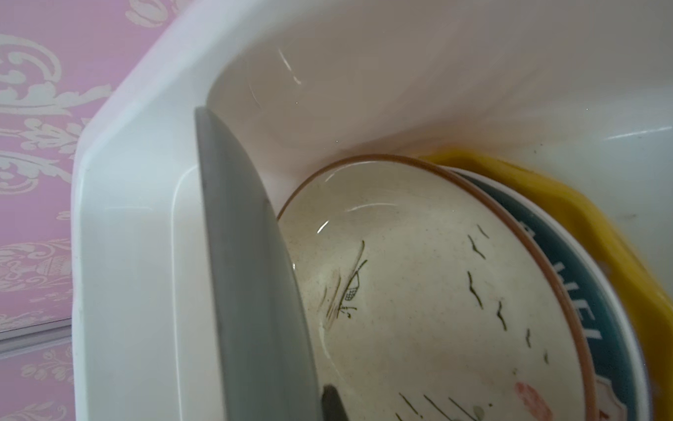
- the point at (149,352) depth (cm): 18.0
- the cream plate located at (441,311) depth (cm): 16.7
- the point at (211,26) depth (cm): 7.8
